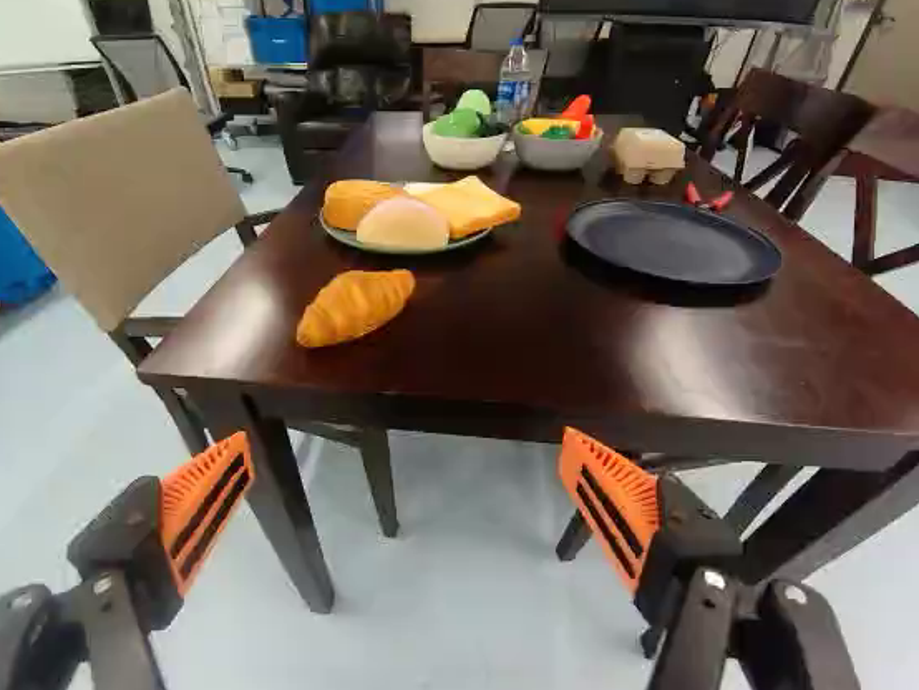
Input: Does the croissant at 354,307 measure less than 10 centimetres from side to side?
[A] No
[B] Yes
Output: B
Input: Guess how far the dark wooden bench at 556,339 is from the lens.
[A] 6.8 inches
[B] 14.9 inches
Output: B
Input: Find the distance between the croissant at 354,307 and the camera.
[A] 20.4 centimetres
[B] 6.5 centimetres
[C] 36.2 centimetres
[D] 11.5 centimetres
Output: C
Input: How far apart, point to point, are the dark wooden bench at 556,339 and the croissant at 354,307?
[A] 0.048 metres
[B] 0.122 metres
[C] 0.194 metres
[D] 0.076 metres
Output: C
